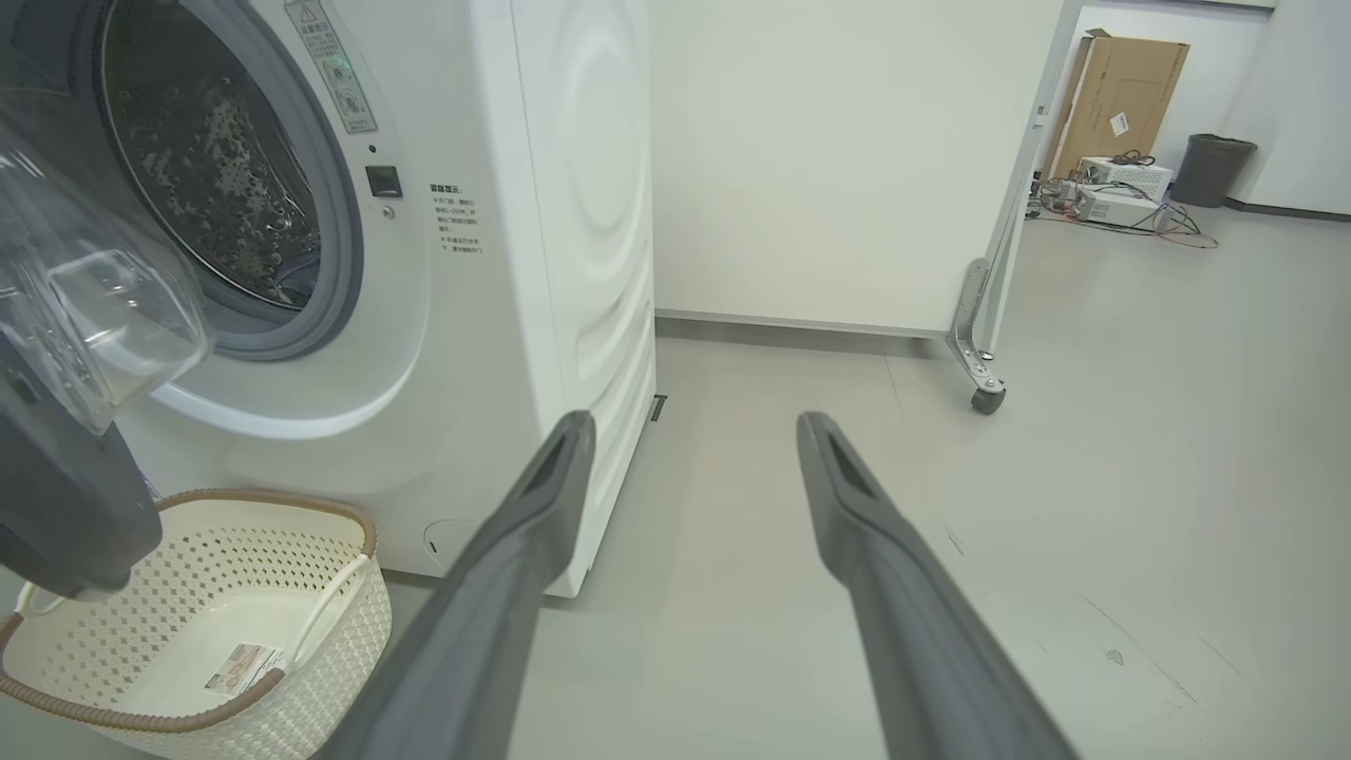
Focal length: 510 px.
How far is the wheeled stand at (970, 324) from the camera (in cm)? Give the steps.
Physical size ≈ 26.9 cm
Edge pixels: (965, 277), (981, 413)
Size in the image = √((981 - 965)² + (413 - 277)²) = 137 px
Depth = focal length · physical size / size in the image = 510 · 26.9 / 137 = 100.1 cm
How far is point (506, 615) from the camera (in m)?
0.07
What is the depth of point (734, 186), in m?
0.93
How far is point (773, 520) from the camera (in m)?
0.74
